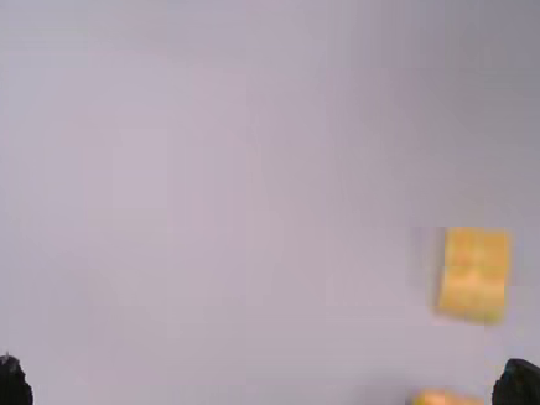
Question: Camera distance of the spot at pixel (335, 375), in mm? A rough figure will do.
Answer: Relative to the camera, the spot at pixel (335, 375) sits at a depth of 269 millimeters.

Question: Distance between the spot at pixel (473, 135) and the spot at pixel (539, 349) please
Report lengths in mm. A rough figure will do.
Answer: The segment joining the spot at pixel (473, 135) and the spot at pixel (539, 349) has a length of 133 millimeters.

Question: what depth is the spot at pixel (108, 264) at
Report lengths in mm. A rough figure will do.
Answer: In camera coordinates, the spot at pixel (108, 264) has a depth of 318 millimeters.

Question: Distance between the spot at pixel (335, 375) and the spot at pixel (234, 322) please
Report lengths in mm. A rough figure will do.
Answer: The 3D distance between the spot at pixel (335, 375) and the spot at pixel (234, 322) comes to 66 millimeters.

